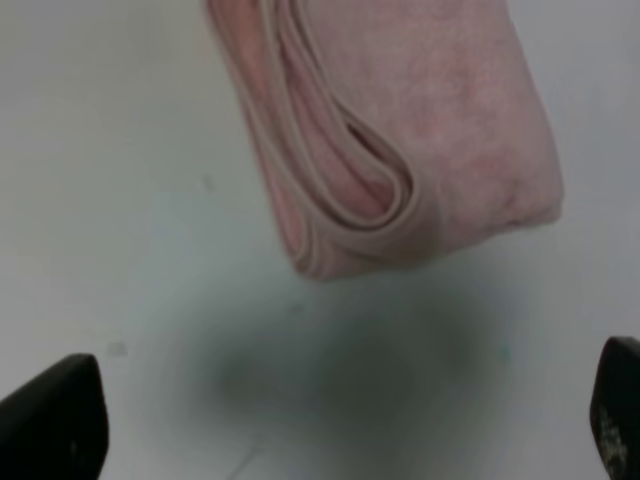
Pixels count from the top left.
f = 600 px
How far back from the lens is the towel seen at (400, 120)?
Roughly 320 millimetres.
What's the depth to the spot at pixel (457, 109)?
The camera is 329 millimetres from the spot at pixel (457, 109).
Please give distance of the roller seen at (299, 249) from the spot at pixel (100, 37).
I don't see the roller anywhere in the frame.
What's the distance from my viewpoint to the spot at pixel (91, 133)?
Around 273 millimetres.
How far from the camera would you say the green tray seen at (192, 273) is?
I can't answer that: there isn't a green tray in the photo.
